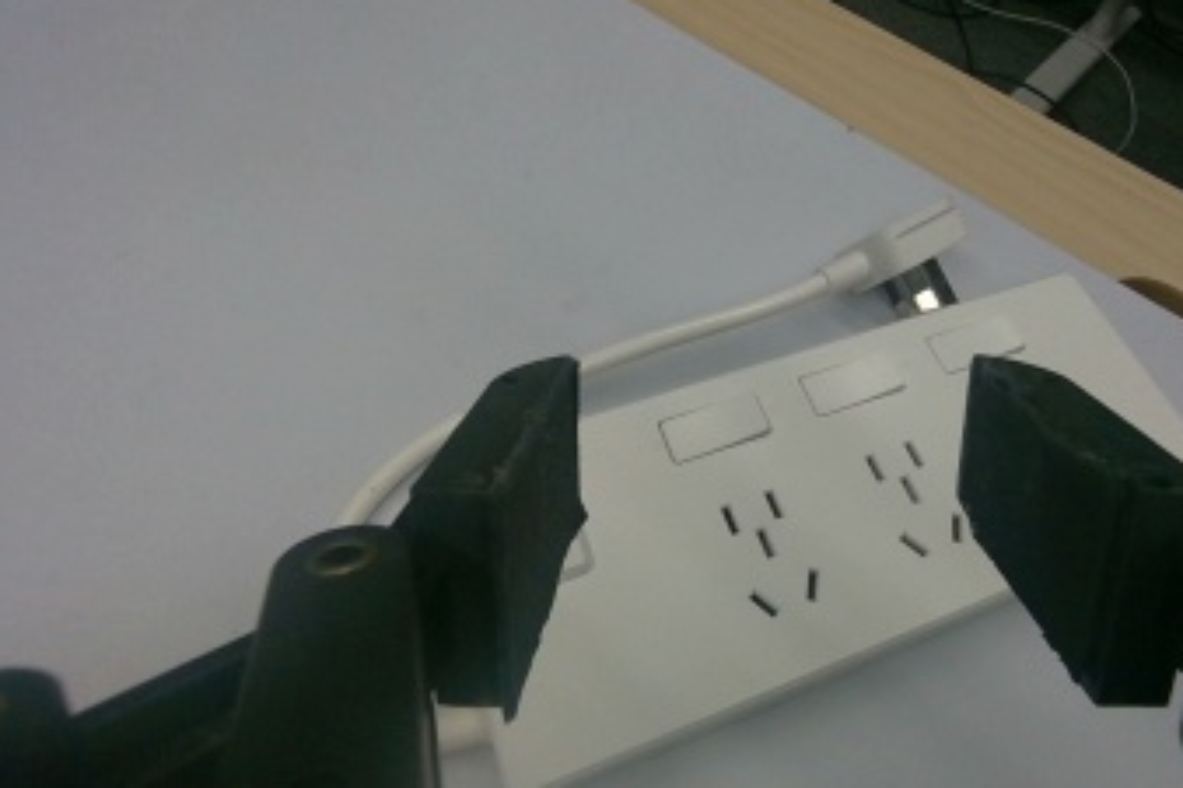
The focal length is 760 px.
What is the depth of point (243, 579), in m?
0.206
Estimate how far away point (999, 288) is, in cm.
28.0
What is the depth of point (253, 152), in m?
0.284
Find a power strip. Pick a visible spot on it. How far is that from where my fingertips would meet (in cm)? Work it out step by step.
Where the fingertips would meet: at (761, 425), depth ≈ 11.2 cm
Power strip: at (838, 527), depth ≈ 20.1 cm
Forward = object depth - fingertip depth = 20.1 - 11.2 = 8.9 cm
Right of the fingertips ≈ 2.7 cm
Down from the fingertips ≈ 3.4 cm
Distance = √(forward² + right² + down²) = √(8.9² + 2.7² + 3.4²) = 9.9 cm
